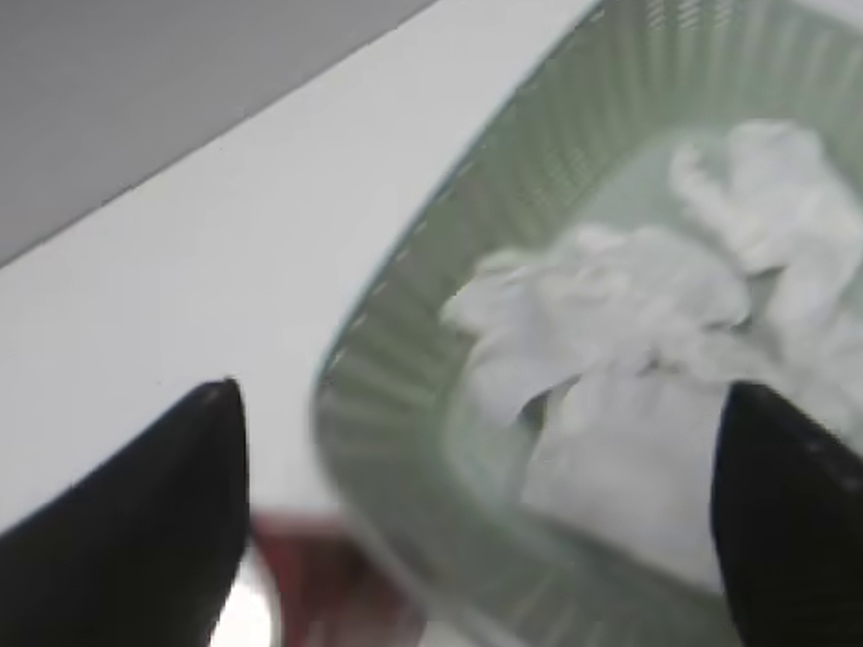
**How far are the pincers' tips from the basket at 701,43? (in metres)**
The distance separating the basket at 701,43 from the fingertips is 0.211 metres.

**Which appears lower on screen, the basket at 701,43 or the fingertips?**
In the image, the fingertips appear lower than the basket at 701,43.

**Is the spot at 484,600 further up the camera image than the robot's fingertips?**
No.

